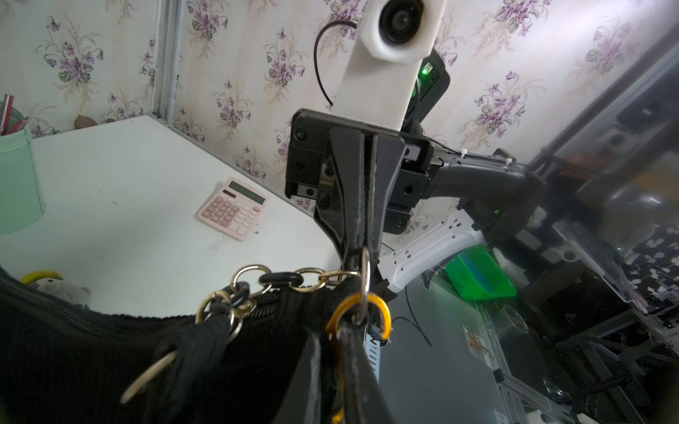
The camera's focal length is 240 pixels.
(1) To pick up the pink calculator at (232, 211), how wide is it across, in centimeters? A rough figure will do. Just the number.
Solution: 12
